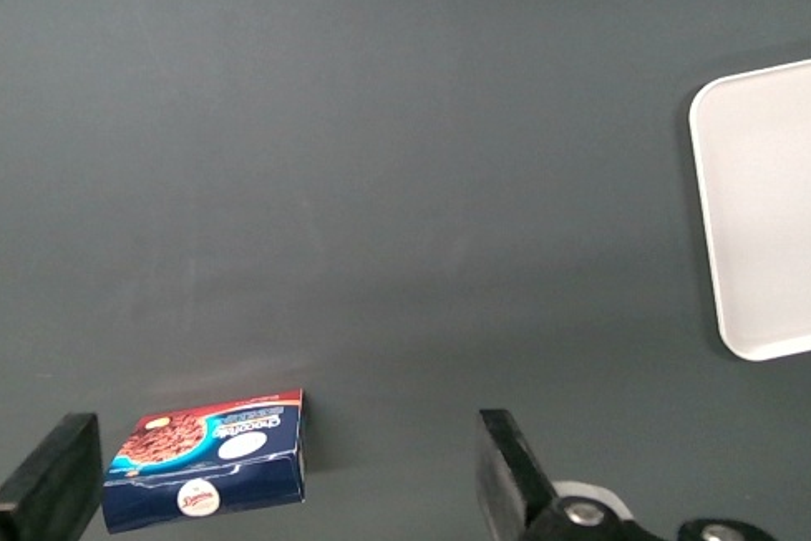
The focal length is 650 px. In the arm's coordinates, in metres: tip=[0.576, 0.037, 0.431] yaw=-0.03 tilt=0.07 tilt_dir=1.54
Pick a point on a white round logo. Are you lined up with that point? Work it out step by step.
White round logo: at (198, 498)
Where the gripper would land: (312, 228)
Gap right in the image ≈ -0.075 m
Gap up in the image ≈ -0.163 m
Image right, in the arm's axes = (cos(yaw), sin(yaw)) = (cos(-0.03), sin(-0.03)) = (1.000, -0.030)
Image up, in the arm's axes = (-sin(yaw), cos(yaw)) = (0.030, 1.000)
Move = gap right · image right + gap up · image up = -0.075 · (1.000, -0.030) + (-0.163) · (0.030, 1.000) = (-0.080, -0.161) m
Goal = tip + move = (0.576, 0.037) + (-0.080, -0.161) = (0.496, -0.124) m
Distance to move = √((-0.080)² + (-0.161)²) = 0.180 m
Lined up (within 0.02 m)? 0.180 ≥ 0.02, so no
